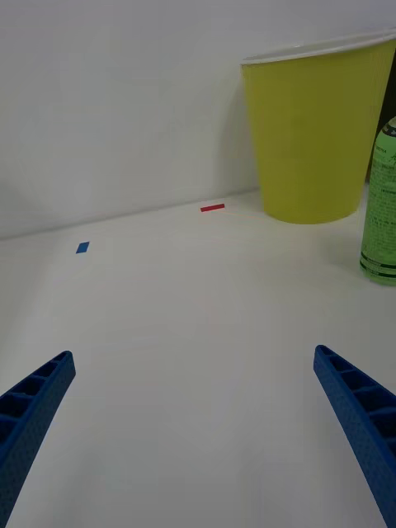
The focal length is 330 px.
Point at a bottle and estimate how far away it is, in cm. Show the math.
Position in the image: (381, 214)
Opposite edges: (377, 134), (377, 282)
Size in the image = 282 - 134 = 148 px
Physical size: about 15.7 cm
Depth = focal length * physical size / size in the image = 330 * 15.7 / 148 = 35.0 cm
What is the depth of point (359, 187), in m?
0.489
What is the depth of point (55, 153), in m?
0.571
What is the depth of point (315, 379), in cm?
27.0
